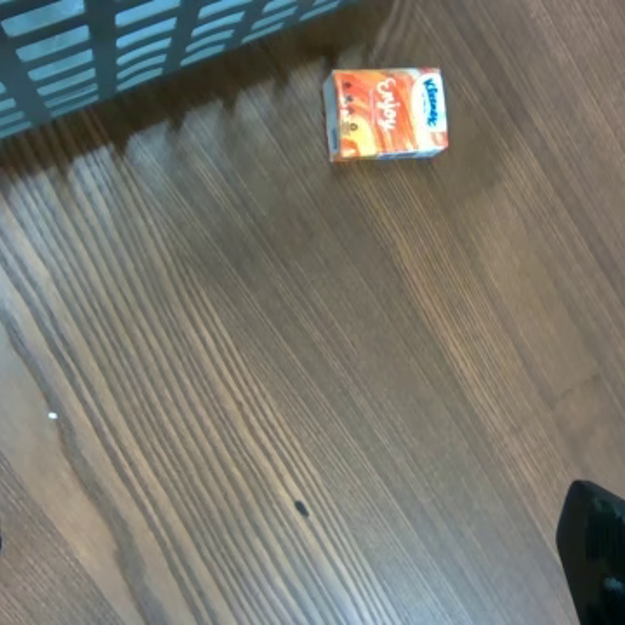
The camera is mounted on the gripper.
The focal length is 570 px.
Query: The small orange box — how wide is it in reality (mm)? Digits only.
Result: 53
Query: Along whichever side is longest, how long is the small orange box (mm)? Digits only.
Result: 76
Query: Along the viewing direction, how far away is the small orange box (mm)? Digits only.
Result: 344
